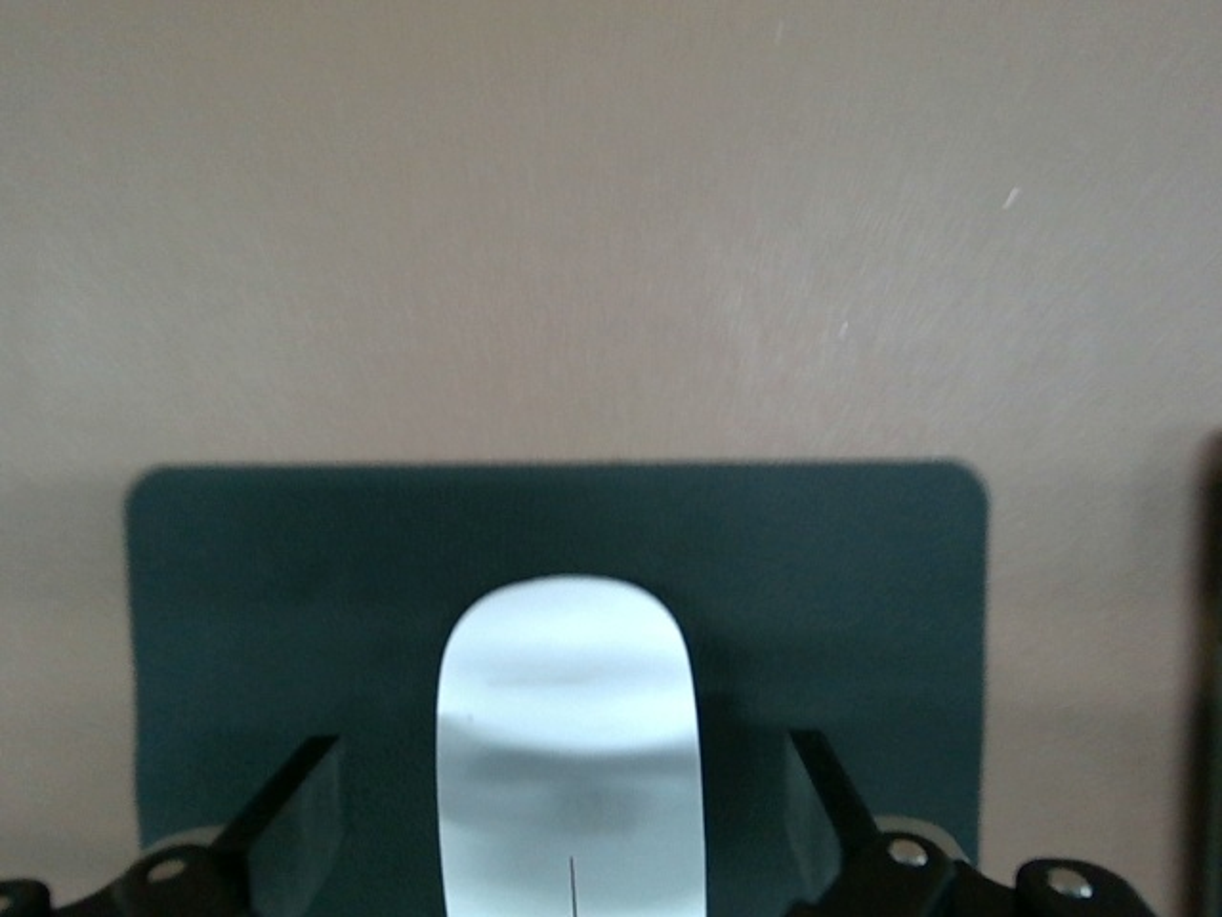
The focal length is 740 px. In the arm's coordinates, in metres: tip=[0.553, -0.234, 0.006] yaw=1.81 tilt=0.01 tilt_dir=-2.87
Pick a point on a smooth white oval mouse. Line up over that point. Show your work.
Smooth white oval mouse: pixel (568, 746)
Where the gripper would land: (570, 746)
Error right in the image ~ 0.000 m
Error up in the image ~ 0.000 m
Image right, in the arm's axes = (cos(yaw), sin(yaw)) = (cos(1.81), sin(1.81)) = (-0.237, 0.972)
Image up, in the arm's axes = (-sin(yaw), cos(yaw)) = (-0.972, -0.237)
Move = error right * image right + error up * image up = 0.000 * (-0.237, 0.972) + 0.000 * (-0.972, -0.237) = (0.000, 0.000) m
Goal = tip + move = (0.553, -0.234) + (0.000, 0.000) = (0.553, -0.234) m
Distance to move = sqrt(0.000**2 + 0.000**2) = 0.000 m
Already lined up (within 0.02 m)? 0.000 < 0.02, so yes
